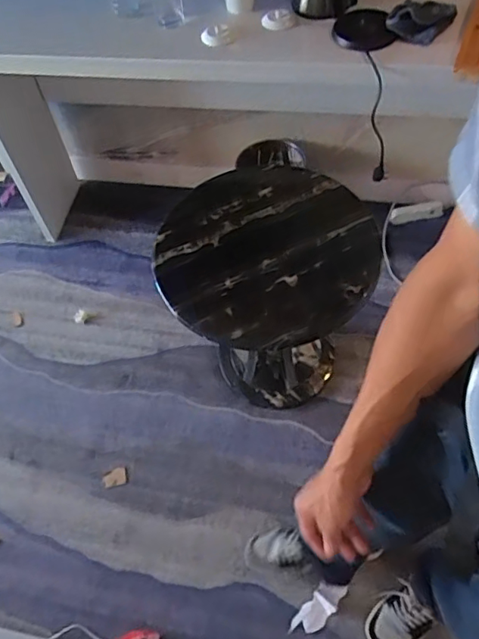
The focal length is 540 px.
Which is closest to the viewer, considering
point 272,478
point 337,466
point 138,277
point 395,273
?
point 337,466

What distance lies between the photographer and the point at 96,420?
169.1 cm

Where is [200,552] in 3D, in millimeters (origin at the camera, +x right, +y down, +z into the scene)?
(-101, 597, 1432)

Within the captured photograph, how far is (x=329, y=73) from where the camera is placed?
1163 mm

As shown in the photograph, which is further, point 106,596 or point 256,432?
point 256,432

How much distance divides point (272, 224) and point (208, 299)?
9.30 inches

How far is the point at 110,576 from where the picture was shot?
1420 millimetres

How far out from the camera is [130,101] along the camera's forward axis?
1.648 metres

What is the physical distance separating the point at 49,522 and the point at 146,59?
1.242m

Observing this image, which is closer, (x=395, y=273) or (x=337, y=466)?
(x=337, y=466)

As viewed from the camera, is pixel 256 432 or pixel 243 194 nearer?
pixel 243 194

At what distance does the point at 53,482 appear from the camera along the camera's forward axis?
1.577m

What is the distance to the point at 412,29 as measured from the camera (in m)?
1.123

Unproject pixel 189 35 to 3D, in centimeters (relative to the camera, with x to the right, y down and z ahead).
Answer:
(-12.0, -68.2, 125.3)

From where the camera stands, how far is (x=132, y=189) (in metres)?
2.147

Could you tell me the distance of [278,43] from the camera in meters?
1.223

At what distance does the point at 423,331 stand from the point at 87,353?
4.788 ft

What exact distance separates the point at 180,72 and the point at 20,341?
1.088 m

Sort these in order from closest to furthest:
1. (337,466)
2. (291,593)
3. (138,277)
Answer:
(337,466) < (291,593) < (138,277)

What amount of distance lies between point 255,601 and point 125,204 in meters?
1.441

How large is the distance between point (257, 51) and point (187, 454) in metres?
1.090

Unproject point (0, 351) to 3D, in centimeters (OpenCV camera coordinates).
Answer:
(-82.5, 10.9, 184.5)

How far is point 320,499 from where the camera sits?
639mm
